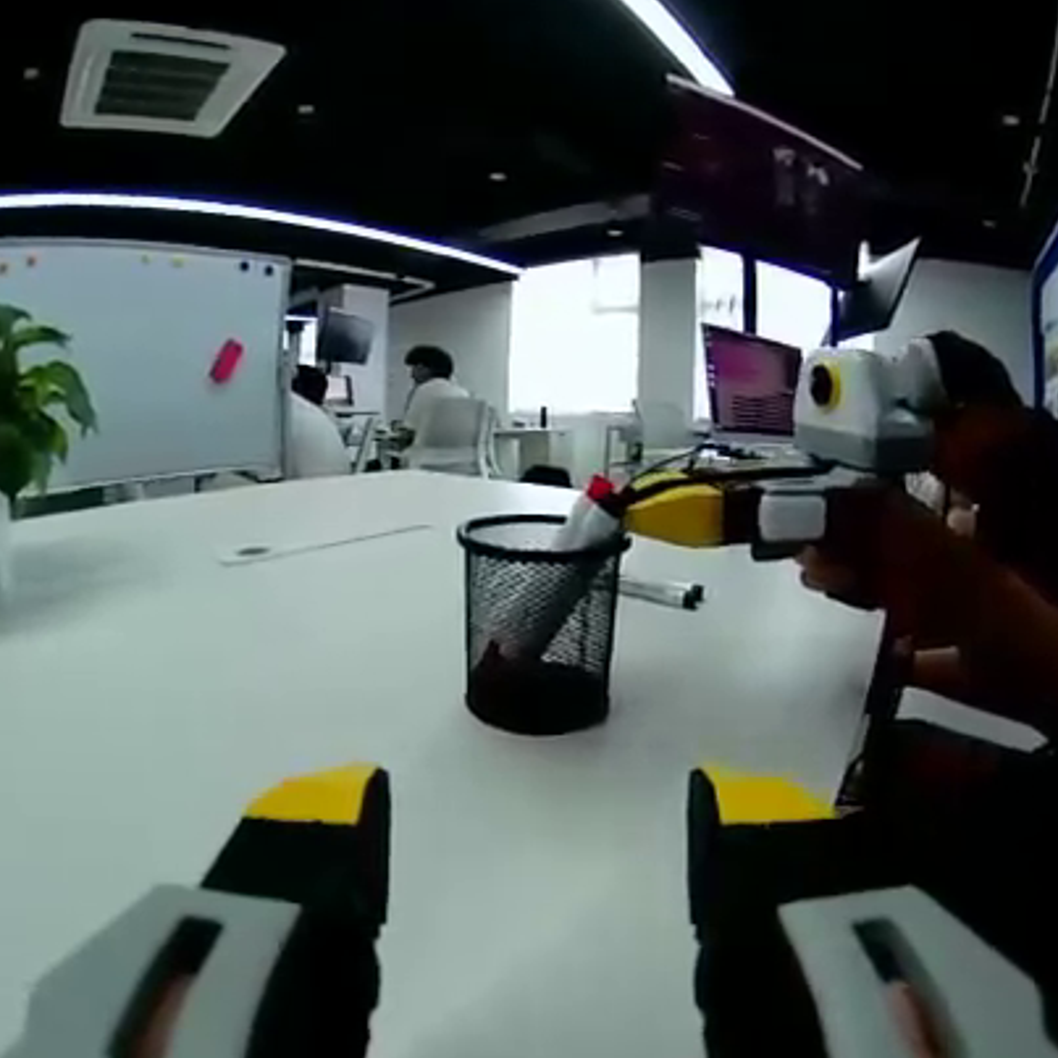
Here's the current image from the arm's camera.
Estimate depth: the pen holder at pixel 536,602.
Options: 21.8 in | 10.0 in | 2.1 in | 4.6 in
10.0 in
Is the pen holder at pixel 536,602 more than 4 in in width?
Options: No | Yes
No
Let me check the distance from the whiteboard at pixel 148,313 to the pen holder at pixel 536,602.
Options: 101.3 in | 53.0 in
53.0 in
